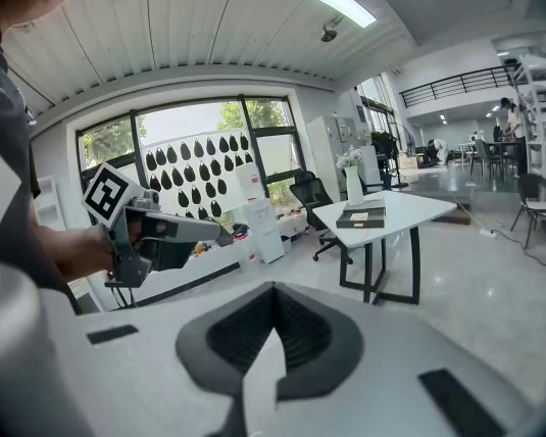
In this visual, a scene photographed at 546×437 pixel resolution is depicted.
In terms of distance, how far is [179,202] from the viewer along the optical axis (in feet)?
6.572

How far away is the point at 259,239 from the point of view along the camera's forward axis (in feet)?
6.483

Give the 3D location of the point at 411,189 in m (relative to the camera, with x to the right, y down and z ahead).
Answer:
(2.958, -0.582, 2.572)

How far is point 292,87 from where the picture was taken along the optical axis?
2.237 meters

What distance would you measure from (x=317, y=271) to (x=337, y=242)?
0.457 meters

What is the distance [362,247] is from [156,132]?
10.543 feet

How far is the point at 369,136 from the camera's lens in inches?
135.08

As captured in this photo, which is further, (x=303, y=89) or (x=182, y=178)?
(x=303, y=89)

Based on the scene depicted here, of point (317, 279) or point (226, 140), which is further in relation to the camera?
point (226, 140)

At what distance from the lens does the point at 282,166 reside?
268.8 centimetres

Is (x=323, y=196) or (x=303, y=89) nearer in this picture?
(x=323, y=196)

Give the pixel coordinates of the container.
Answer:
(363, 216)

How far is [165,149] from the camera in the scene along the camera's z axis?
71.41 inches

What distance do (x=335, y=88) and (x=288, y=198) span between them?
2744 mm

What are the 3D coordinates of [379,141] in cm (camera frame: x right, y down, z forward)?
(287.5, -206.0, 337.0)

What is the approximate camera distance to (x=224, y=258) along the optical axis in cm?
204.3

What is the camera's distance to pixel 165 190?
189.8 cm

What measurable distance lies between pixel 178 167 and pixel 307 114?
2.362 meters
